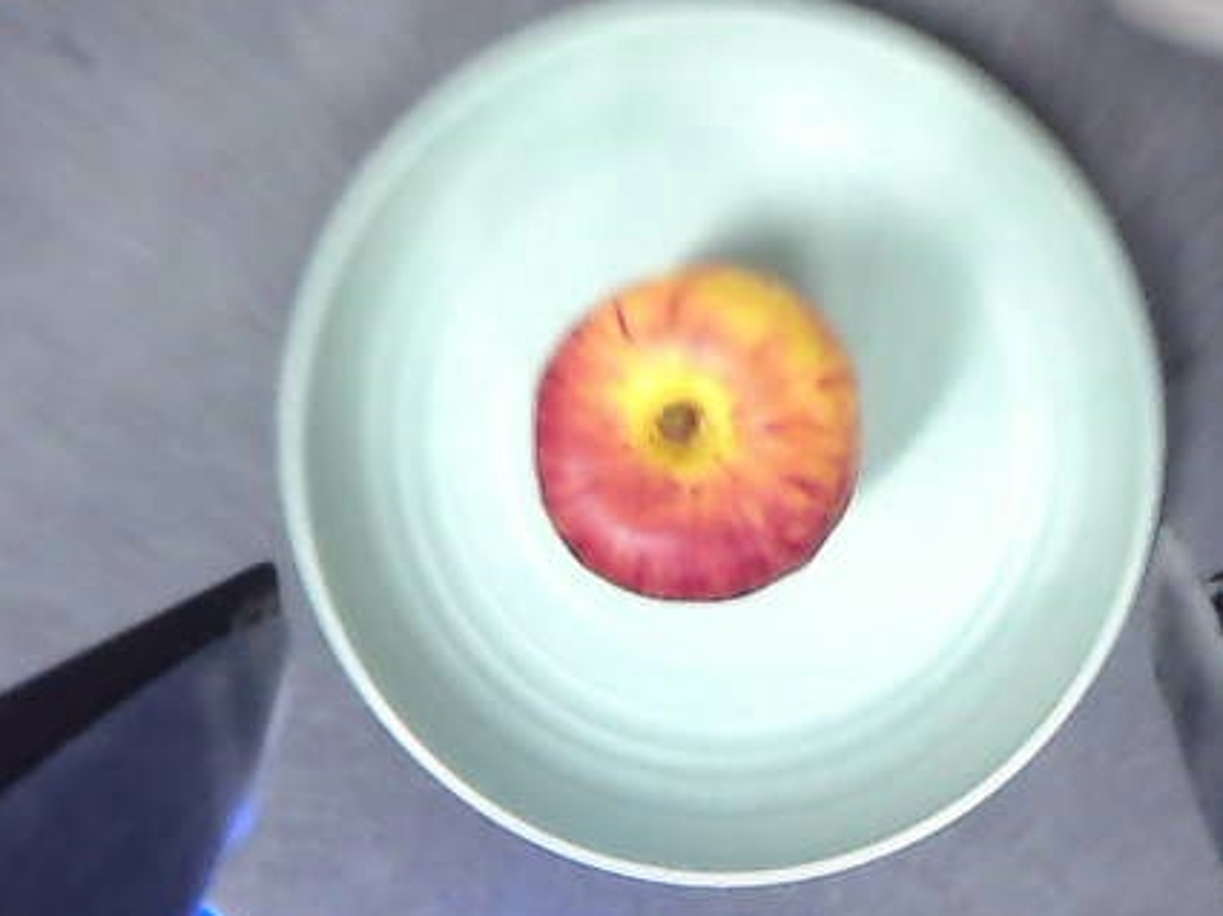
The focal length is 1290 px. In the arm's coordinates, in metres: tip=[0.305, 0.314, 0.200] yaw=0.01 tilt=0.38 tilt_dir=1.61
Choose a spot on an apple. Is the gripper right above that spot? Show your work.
Apple: pixel (699, 432)
Spot straight below the gripper: (731, 493)
Offset right in the picture ≈ -0.007 m
Offset up in the picture ≈ 0.011 m
Picture right, in the arm's axes = (cos(yaw), sin(yaw)) = (cos(0.01), sin(0.01)) = (1.000, 0.010)
Picture up, in the arm's axes = (-sin(yaw), cos(yaw)) = (-0.010, 1.000)
Move = offset right × picture right + offset up × picture up = -0.007 × (1.000, 0.010) + 0.011 × (-0.010, 1.000) = (-0.007, 0.011) m
New position = tip + move = (0.305, 0.314) + (-0.007, 0.011) = (0.298, 0.325) m
Length of the move = √((-0.007)² + 0.011²) = 0.013 m
Lined up (within 0.02 m)? 0.013 < 0.02, so yes
